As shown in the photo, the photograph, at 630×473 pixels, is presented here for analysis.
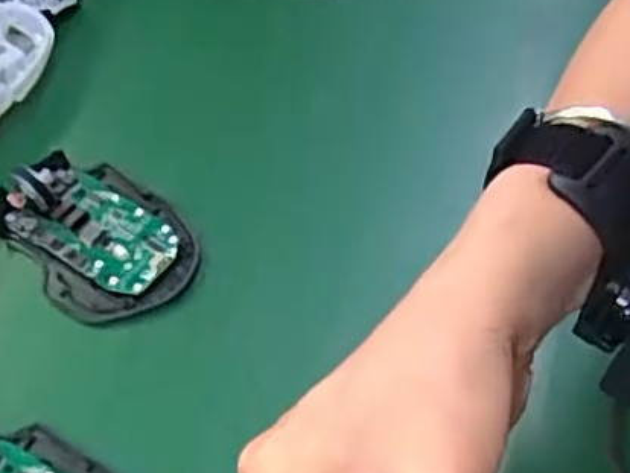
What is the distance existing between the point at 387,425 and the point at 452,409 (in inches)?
0.68

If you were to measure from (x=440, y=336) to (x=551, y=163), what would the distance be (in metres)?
0.071

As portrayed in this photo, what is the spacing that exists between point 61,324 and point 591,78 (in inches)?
11.37

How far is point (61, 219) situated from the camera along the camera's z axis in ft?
1.639

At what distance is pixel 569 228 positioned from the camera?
10.57 inches

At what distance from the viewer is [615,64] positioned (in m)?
0.316

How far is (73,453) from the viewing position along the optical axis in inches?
17.07

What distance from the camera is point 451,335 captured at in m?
0.245

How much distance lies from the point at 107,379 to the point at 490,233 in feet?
0.810

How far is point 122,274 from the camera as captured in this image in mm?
478

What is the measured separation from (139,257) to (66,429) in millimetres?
91

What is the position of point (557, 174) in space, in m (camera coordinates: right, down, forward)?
(0.074, -0.019, 0.276)

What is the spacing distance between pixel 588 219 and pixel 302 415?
10.3 cm

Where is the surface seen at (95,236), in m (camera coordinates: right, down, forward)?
(-0.111, 0.001, 0.495)

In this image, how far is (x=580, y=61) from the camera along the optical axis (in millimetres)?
321

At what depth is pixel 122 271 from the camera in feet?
1.572

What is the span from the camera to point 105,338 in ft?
1.529

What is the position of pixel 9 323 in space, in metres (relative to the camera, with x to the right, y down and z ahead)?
(-0.150, 0.044, 0.485)
